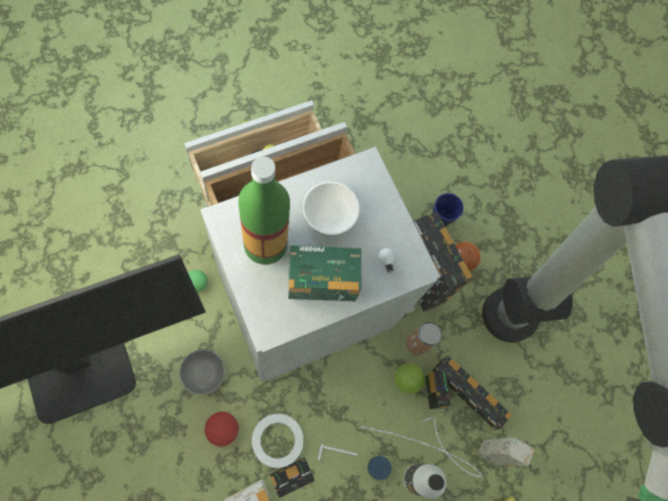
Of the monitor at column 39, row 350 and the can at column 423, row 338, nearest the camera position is the monitor.
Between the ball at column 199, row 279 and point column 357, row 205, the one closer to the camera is point column 357, row 205.
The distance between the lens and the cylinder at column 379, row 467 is 134 cm.
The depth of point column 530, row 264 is 156 cm.
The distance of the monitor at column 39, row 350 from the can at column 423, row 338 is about 76 cm.
